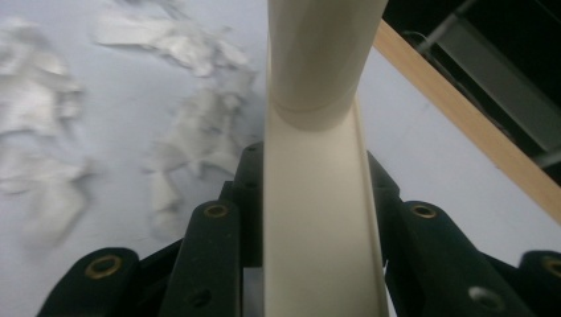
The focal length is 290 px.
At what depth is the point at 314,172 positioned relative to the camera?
3.26 inches

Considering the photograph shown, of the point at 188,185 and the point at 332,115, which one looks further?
the point at 188,185

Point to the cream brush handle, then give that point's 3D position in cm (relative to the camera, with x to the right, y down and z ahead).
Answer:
[318, 198], at (1.0, 1.1, 7.8)

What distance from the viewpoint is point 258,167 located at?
9.3 centimetres

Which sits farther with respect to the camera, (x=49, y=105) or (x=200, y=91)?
(x=200, y=91)

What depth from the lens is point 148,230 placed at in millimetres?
122

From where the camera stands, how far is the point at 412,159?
21.0 centimetres

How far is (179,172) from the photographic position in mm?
139

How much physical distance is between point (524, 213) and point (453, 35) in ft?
4.46

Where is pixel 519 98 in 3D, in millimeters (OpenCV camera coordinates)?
(1060, -266, 1264)

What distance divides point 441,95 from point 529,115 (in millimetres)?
1352

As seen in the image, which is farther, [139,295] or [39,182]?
[39,182]

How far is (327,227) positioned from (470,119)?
0.30 meters

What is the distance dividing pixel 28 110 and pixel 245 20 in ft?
0.48

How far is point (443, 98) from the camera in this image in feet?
0.99

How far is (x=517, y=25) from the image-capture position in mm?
1144

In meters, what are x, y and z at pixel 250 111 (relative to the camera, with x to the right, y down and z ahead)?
(-0.018, -0.028, 0.174)

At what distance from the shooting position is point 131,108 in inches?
5.71
